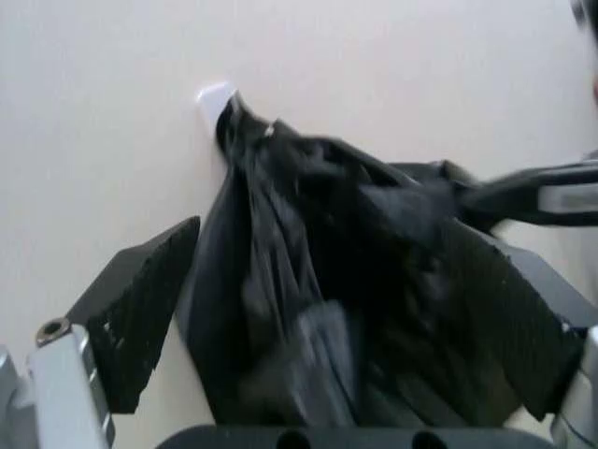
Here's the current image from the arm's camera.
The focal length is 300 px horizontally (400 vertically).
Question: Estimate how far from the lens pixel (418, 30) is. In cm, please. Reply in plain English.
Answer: From where the picture was taken, pixel (418, 30) is about 58 centimeters away.

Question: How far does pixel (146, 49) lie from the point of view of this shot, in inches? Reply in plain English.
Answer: In camera coordinates, pixel (146, 49) has a depth of 14 inches.

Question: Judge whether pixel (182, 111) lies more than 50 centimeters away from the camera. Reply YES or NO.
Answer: NO

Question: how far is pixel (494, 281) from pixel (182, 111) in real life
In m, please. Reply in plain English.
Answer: The estimated distance from pixel (494, 281) to pixel (182, 111) is 0.36 meters.

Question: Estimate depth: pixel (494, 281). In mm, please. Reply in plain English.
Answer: In this image, the depth of pixel (494, 281) is roughly 95 millimeters.

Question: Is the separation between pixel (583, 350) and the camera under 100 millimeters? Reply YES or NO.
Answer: YES

